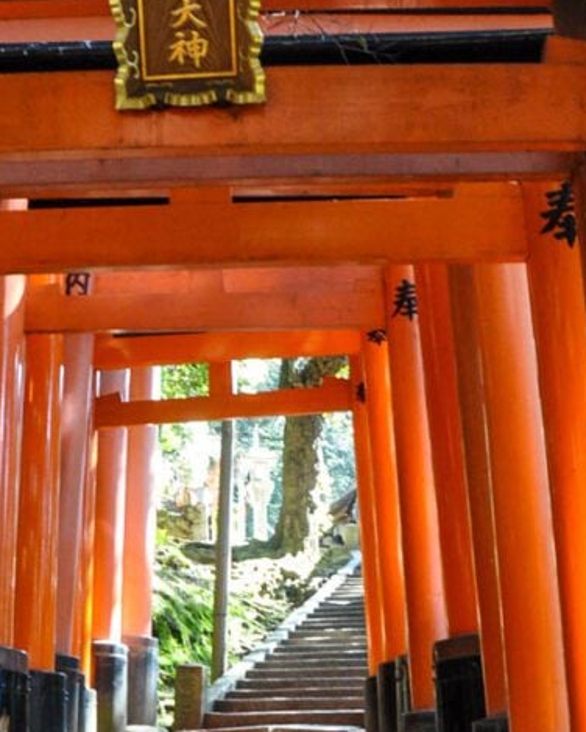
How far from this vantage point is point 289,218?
6.43 metres

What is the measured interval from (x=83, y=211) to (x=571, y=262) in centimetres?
213

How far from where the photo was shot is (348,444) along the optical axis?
137 feet

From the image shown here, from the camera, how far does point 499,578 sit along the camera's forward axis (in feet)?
23.0

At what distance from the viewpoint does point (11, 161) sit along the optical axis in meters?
4.96

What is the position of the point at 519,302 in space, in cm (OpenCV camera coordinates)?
(112, -31, 733)

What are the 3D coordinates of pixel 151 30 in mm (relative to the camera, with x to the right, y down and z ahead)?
(-460, -1088, 4869)

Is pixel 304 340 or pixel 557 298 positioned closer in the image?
pixel 557 298

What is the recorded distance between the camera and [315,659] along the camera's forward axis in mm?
16569

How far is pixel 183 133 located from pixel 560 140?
48.9 inches

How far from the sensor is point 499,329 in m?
7.28

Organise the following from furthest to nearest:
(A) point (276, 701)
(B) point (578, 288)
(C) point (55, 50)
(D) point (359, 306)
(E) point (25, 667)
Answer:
1. (A) point (276, 701)
2. (D) point (359, 306)
3. (E) point (25, 667)
4. (B) point (578, 288)
5. (C) point (55, 50)

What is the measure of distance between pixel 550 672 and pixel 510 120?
9.55 ft

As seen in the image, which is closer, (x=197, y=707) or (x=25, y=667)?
(x=25, y=667)

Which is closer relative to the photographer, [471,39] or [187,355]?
[471,39]

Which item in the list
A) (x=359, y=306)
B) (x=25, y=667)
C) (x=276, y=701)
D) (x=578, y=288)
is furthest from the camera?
(x=276, y=701)

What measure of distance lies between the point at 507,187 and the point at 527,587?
1905 mm

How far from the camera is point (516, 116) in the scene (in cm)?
492

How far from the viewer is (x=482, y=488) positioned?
8.02 m

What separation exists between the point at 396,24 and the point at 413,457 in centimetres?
390

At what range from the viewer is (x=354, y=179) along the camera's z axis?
5.54 m

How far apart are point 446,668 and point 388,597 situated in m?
3.79

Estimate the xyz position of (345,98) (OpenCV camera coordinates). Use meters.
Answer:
(0.17, -0.87, 4.87)
